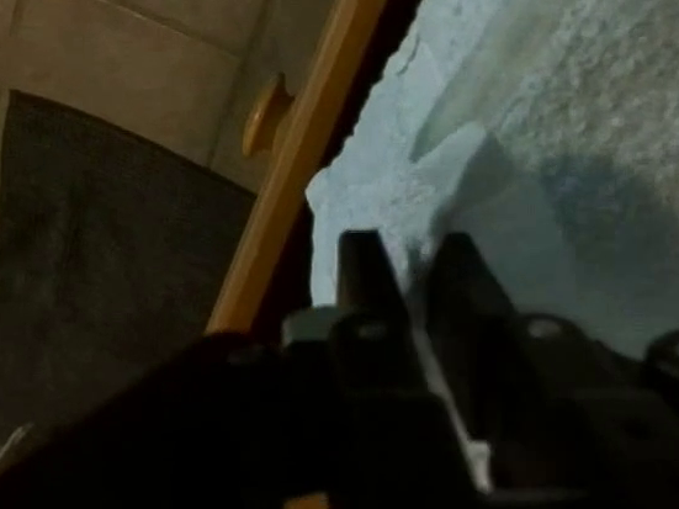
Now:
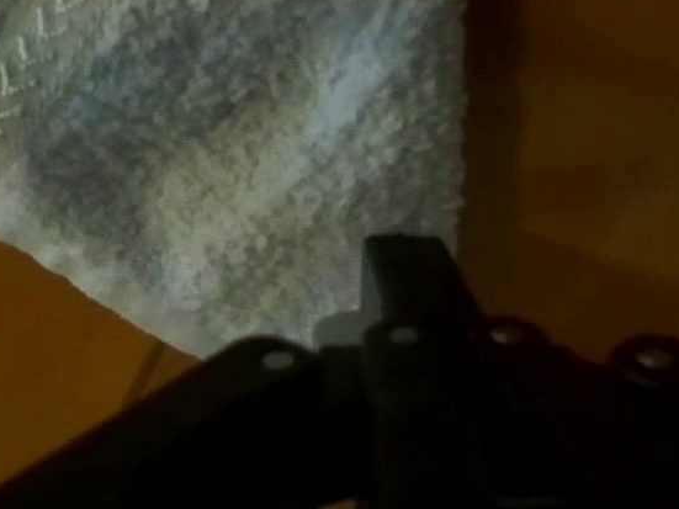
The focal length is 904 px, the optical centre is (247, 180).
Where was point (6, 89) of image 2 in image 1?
moved
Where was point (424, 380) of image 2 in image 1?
on the gripper
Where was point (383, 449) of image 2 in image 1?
on the gripper
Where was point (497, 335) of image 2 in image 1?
on the gripper
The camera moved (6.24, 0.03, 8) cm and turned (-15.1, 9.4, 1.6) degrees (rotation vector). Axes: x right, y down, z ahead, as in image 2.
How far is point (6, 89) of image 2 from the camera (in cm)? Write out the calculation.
Same point in image 1: it moved, so can't triangulate
Estimated depth ≈ 16.5 cm
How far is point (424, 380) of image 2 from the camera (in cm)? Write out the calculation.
Same point in image 1: it moves with the camera, so can't triangulate
Estimated depth ≈ 11.4 cm
